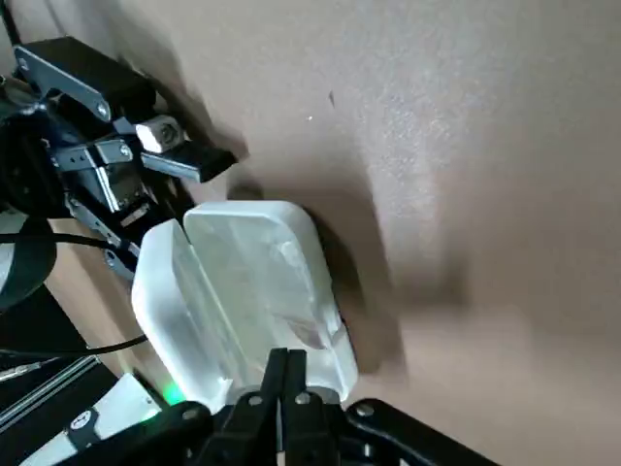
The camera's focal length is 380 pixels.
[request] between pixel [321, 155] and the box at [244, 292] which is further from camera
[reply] the box at [244, 292]
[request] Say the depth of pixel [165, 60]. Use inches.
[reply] about 6.7 in
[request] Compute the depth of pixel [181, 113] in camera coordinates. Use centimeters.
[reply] about 18.2 cm
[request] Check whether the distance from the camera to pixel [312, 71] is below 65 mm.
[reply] no
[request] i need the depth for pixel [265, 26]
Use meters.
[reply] about 0.124 m
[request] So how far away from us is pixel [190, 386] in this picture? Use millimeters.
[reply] about 166 mm
